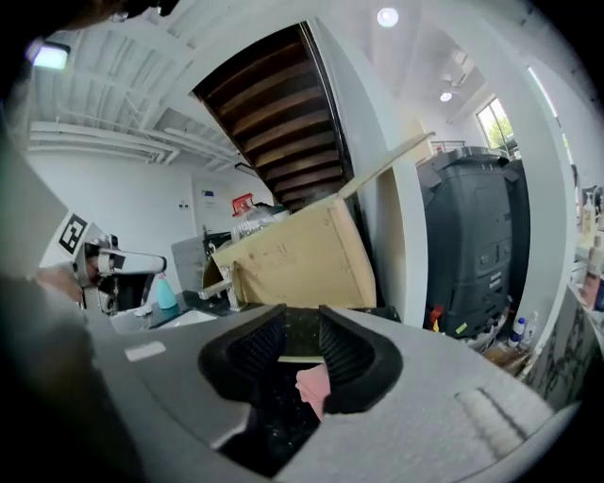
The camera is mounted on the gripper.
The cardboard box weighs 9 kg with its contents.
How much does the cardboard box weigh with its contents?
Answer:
9 kg
Please tell me whether the spot at (x=237, y=296) or the point at (x=300, y=359) is farther from the camera.
Answer:
The spot at (x=237, y=296)
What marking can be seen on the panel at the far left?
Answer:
It has a black-and-white square pattern, like a printed marker tag.
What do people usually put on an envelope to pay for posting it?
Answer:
A postage stamp
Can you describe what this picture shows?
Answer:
A wide, curved view from a gripper with dark jaws shows a white-walled room with a tilted cardboard box, the underside of a wooden staircase, a large dark bin and some robotic equipment on the left.
